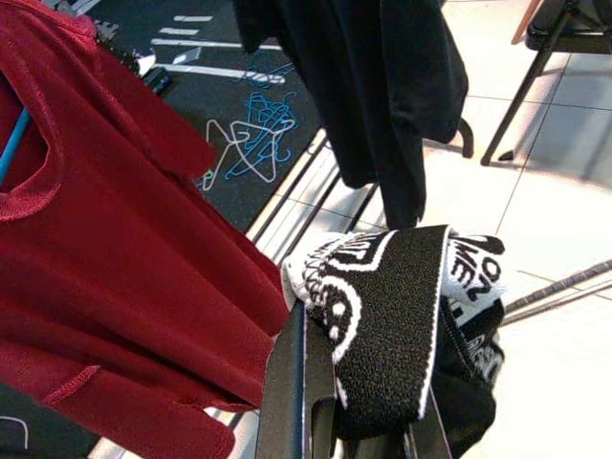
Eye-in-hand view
Which of the spot at pixel (394, 265) or the spot at pixel (557, 385) is the shorter distance from the camera?
=> The spot at pixel (394, 265)
Quick check: how far is the spot at pixel (87, 245) from the spot at pixel (44, 229)?
=> 3.7cm
I'd like the distance from the camera to the spot at pixel (314, 357).
=> 7.4cm
The spot at pixel (555, 147) and the white-lettered waistband @ (387, 306): which of them is farther from the lens?
=> The spot at pixel (555, 147)
What depth does the camera see the spot at pixel (44, 229) at?
=> 29.1cm
How far away from the viewer does the spot at pixel (87, 245) sit?
=> 32.3cm
Find the distance between the spot at pixel (51, 285) and the white-lettered waistband @ (387, 306).
=> 30.4cm
Camera-to-spot at pixel (51, 285) range?
=> 29.0cm
